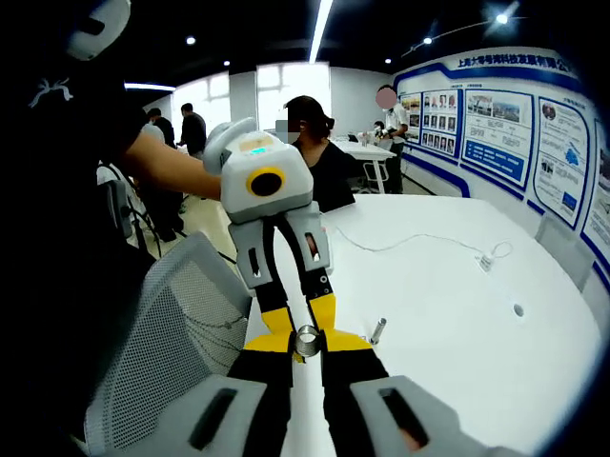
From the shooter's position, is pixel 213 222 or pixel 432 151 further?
pixel 432 151

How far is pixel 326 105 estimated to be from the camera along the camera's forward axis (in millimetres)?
3802

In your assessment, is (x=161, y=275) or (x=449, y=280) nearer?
(x=161, y=275)

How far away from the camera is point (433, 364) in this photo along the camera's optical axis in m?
0.220

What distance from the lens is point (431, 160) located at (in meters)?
2.830

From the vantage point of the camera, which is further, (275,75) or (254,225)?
(275,75)

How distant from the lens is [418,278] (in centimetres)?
38.9

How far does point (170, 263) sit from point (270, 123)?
4595 mm

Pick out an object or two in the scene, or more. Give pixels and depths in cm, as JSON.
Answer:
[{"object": "spring", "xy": [307, 342], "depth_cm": 11.1}]

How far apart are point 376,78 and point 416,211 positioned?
4.610 meters

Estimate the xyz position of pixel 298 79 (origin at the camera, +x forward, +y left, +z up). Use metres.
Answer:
(3.478, 0.215, 3.467)

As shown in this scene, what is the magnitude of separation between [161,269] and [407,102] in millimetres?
4570

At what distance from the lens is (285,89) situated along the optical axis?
3.601 meters

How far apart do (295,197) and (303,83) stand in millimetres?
4752

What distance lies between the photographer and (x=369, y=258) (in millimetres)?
462

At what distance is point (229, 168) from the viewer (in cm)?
12.5

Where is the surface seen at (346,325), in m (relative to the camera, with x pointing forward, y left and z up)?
(0.309, -0.063, -0.150)

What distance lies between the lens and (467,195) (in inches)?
82.02
